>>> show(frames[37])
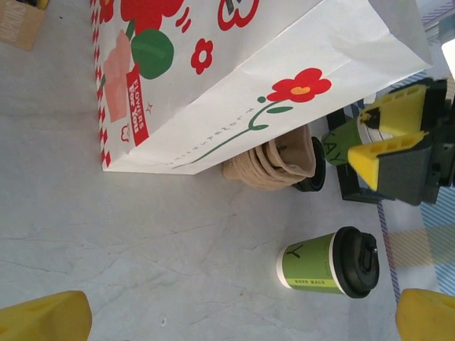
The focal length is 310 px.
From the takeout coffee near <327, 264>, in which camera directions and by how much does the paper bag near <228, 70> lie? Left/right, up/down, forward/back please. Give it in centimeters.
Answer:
11.2 cm left / 15.7 cm up / 19.9 cm back.
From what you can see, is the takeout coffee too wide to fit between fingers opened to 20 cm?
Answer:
No.
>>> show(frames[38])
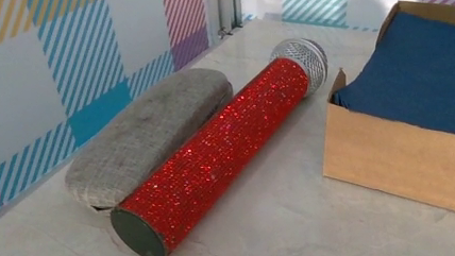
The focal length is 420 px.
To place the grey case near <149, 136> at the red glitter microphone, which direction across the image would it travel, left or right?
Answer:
Right.
